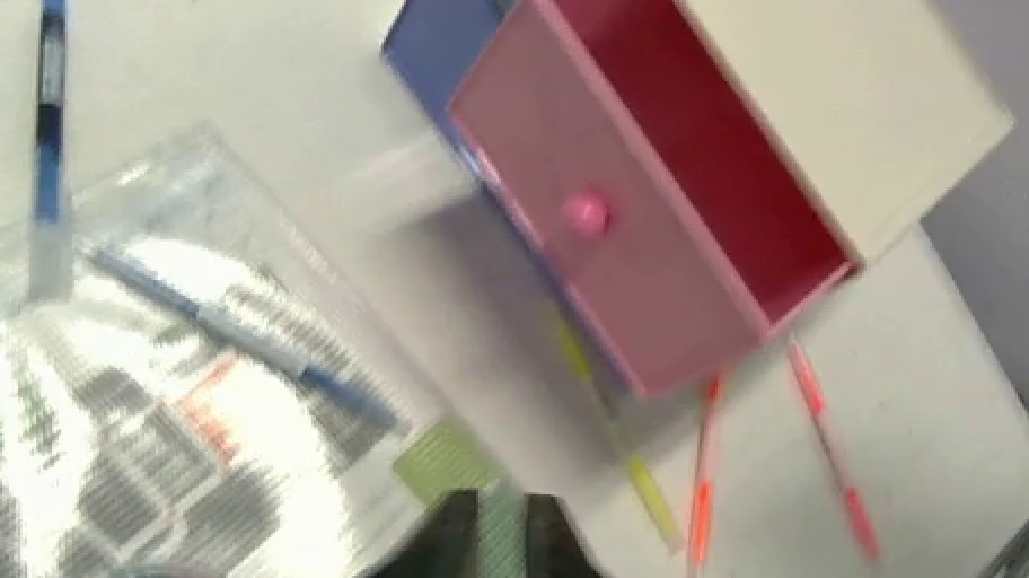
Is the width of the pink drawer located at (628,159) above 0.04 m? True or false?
true
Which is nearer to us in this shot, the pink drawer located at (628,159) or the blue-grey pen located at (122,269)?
the pink drawer
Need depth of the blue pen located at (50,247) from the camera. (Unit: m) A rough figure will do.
0.35 m
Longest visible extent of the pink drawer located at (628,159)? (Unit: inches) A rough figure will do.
6 in
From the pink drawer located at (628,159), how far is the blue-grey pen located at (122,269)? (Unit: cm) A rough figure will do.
21 cm
